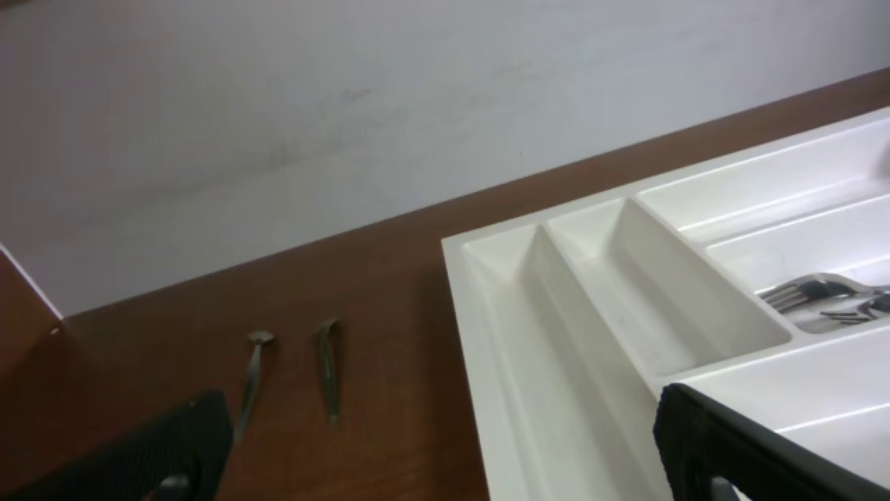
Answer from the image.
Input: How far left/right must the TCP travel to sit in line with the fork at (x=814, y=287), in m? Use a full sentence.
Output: The arm's lateral step to align the jaws with the fork at (x=814, y=287) is 0.258 metres right.
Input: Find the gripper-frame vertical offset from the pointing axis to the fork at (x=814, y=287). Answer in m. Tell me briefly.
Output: Move the gripper 0.088 metres down.
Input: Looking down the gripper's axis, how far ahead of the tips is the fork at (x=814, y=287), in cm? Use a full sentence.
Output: Counting only the direction the gripper points, the fork at (x=814, y=287) is ahead of the jaw tips by 20.0 centimetres.
